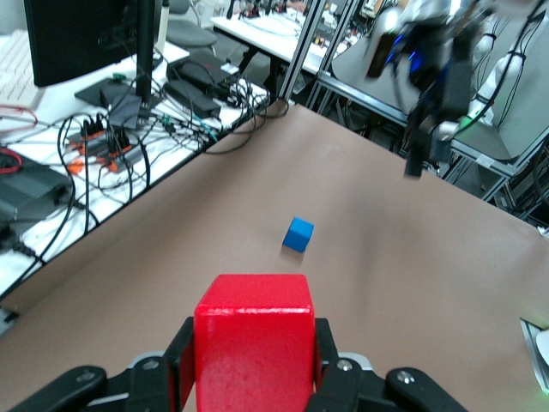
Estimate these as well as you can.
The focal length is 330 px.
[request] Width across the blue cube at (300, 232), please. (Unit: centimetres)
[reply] About 5.1 centimetres
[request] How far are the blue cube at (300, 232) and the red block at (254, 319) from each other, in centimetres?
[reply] About 61.5 centimetres
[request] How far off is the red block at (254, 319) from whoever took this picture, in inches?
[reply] About 5.2 inches
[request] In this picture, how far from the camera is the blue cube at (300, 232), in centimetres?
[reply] About 74.3 centimetres
